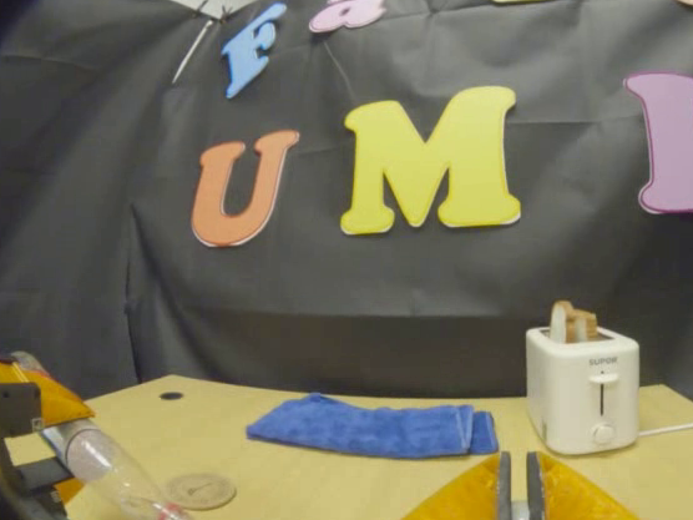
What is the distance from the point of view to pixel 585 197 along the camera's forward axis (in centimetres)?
59.9

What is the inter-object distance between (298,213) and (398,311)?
0.335 metres

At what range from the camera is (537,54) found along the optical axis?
2.229 ft

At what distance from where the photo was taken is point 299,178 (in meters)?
0.922

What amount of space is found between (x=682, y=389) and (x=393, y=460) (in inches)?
21.19

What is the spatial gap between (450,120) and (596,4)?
460mm

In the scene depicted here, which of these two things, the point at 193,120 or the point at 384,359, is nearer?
the point at 384,359

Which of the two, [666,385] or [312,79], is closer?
[666,385]

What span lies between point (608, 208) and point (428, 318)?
0.393 metres

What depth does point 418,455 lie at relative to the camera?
1.563 feet

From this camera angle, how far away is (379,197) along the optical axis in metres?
0.814

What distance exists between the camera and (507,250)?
2.200 ft

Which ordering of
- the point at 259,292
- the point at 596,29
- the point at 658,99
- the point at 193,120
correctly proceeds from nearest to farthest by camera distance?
the point at 658,99 → the point at 596,29 → the point at 259,292 → the point at 193,120

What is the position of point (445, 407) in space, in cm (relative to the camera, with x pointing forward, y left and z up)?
(60.7, -14.8, -26.6)

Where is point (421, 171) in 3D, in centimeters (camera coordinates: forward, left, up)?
(76.9, -13.5, 19.4)

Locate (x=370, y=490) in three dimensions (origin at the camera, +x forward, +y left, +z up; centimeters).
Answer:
(40.7, -0.4, -29.3)

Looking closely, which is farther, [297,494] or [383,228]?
[383,228]

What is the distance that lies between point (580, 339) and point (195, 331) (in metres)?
0.933

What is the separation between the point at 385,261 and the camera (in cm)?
79.2

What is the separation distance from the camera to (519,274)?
0.658 meters

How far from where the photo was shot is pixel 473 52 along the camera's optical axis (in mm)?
754

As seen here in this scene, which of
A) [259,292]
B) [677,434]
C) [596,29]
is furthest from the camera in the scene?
[259,292]

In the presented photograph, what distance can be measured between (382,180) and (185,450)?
0.660m
